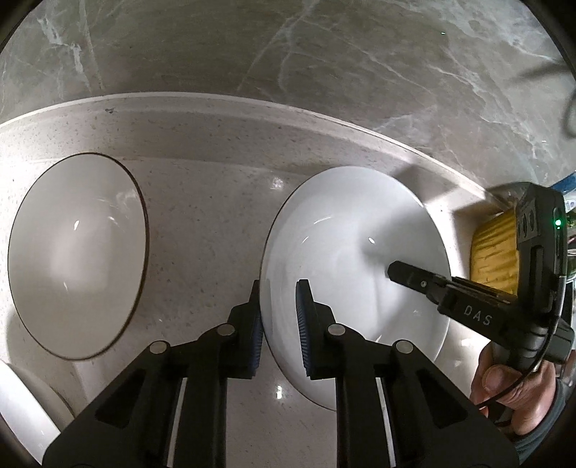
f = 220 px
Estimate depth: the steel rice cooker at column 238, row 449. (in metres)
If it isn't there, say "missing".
missing
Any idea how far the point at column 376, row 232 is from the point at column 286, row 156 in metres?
roughly 0.111m
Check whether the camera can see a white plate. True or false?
true
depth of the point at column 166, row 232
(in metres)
roughly 0.190m
